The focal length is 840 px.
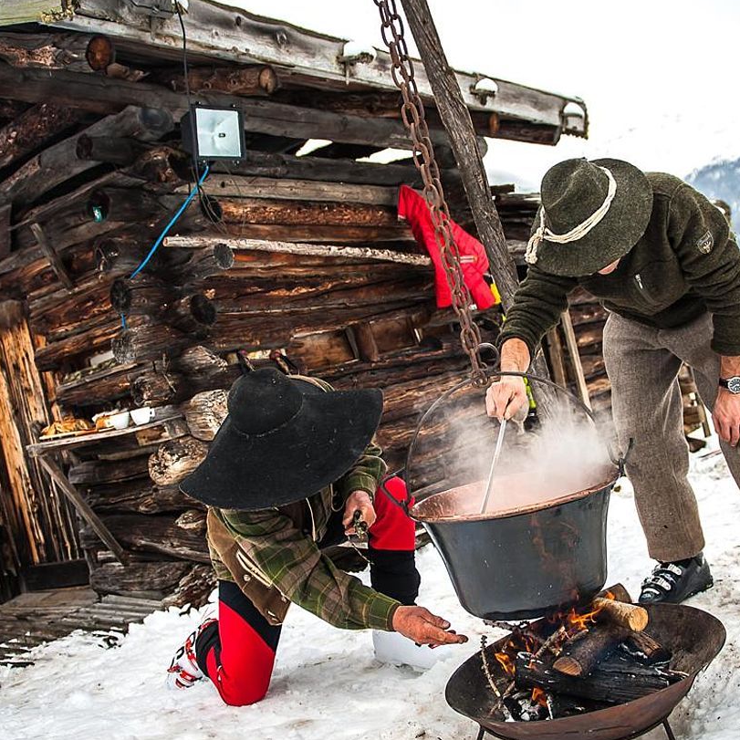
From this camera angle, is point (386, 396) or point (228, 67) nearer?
point (228, 67)

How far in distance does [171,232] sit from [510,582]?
371 cm

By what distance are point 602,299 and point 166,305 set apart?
3.11 metres

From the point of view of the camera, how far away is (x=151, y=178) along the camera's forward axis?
517cm

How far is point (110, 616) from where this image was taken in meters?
5.28

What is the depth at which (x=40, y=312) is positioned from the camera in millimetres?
6136

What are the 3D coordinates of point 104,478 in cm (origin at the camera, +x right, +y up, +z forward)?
(-190, -78, 593)

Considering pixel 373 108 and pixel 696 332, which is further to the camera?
pixel 373 108

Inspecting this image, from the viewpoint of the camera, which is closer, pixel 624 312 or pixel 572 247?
pixel 572 247

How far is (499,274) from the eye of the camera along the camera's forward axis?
453 cm

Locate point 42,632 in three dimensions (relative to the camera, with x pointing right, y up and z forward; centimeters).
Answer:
(-212, -170, 536)

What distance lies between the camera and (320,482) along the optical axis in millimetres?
2867

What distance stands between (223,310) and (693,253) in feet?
11.3

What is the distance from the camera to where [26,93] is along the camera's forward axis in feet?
14.6

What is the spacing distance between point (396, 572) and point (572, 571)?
1240 mm

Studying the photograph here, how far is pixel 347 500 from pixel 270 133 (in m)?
3.19

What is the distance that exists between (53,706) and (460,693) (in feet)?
7.14

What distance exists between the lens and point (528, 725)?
2272mm

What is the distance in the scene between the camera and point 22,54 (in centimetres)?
410

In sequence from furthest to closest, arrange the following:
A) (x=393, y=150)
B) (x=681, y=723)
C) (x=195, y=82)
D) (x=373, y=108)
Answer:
1. (x=393, y=150)
2. (x=373, y=108)
3. (x=195, y=82)
4. (x=681, y=723)

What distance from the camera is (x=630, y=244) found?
2.64m

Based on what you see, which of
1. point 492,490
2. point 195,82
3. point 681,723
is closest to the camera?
point 681,723

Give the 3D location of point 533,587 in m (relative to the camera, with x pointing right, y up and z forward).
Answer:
(0.47, -0.63, 2.46)
